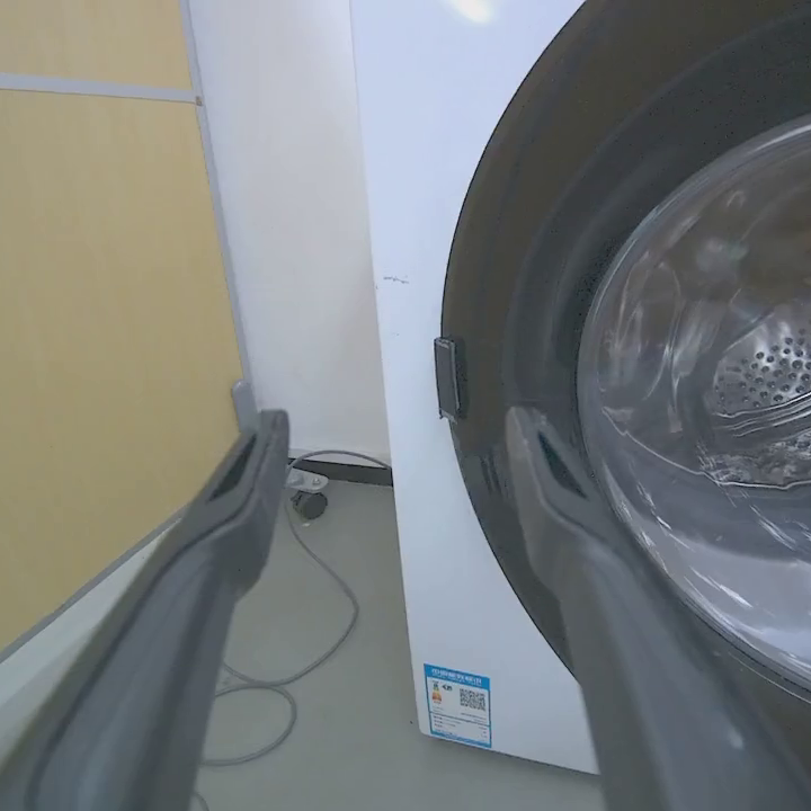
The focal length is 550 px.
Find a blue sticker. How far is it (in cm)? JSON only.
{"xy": [456, 691], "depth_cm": 56.2}
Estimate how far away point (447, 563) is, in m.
0.499
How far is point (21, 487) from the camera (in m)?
0.739
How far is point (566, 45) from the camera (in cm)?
30.0
